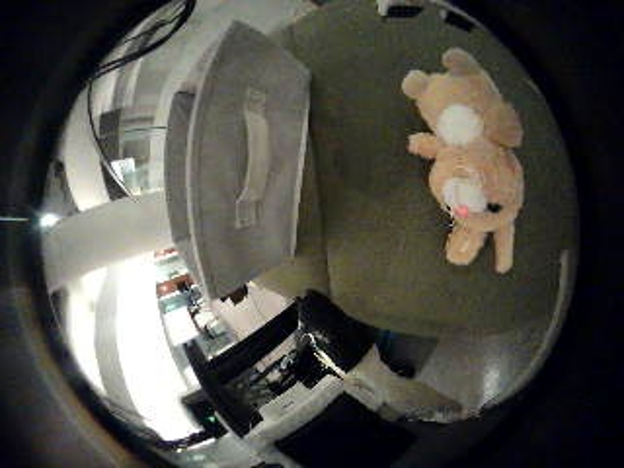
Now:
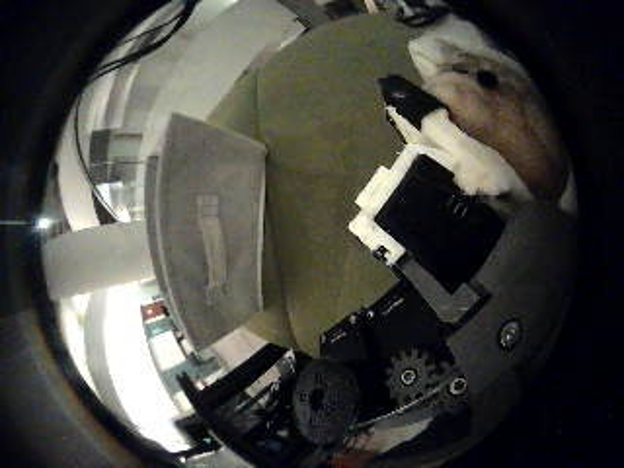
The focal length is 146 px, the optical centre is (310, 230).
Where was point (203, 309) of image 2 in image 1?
[230, 234]
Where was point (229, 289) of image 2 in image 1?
[262, 215]
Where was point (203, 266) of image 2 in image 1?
[238, 168]
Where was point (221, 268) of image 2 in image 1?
[258, 179]
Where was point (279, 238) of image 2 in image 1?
[327, 156]
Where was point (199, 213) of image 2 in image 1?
[245, 103]
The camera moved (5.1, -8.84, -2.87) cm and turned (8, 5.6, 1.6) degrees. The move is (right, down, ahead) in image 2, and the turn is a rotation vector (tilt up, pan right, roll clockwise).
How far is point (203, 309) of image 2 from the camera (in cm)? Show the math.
Same point in image 1: (230, 234)
Lens distortion: too large to triangulate
Estimated depth ≈ 16.2 cm
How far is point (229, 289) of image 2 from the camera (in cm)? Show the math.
Same point in image 1: (262, 215)
Lens distortion: too large to triangulate
Estimated depth ≈ 20.2 cm
